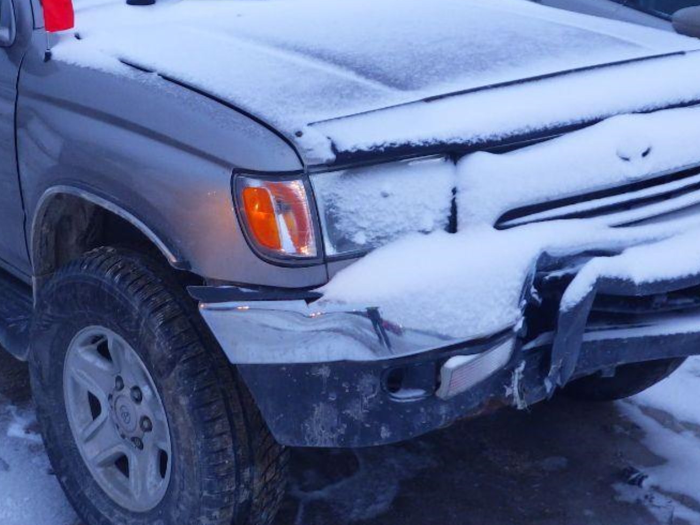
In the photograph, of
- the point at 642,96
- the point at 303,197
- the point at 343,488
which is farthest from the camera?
the point at 343,488

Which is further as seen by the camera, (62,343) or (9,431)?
(9,431)

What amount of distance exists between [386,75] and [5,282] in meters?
1.69

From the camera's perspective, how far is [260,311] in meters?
2.39

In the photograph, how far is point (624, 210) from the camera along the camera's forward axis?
2744 millimetres

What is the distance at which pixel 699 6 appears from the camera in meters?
5.12

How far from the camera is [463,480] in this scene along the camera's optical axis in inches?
138

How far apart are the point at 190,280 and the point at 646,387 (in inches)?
72.5

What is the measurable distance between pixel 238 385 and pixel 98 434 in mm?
568

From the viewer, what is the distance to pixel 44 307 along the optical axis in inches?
116

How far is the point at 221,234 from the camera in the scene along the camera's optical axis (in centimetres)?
243

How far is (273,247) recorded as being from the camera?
2.40 metres

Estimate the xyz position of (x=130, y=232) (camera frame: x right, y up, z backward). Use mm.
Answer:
(-602, 80, -2992)

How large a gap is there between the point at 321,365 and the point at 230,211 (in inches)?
15.3

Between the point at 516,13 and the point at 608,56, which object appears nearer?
the point at 608,56

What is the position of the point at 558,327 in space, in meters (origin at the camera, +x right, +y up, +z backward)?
(0.45, -0.14, -2.47)

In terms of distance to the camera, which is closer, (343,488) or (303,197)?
(303,197)

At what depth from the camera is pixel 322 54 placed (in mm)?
2888

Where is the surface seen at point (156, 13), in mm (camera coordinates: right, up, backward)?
(-589, 758, -3279)

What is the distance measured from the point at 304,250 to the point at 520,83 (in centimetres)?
73

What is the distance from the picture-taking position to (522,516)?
333 cm

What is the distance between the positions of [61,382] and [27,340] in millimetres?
343

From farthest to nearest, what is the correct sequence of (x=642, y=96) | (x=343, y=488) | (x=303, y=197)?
1. (x=343, y=488)
2. (x=642, y=96)
3. (x=303, y=197)
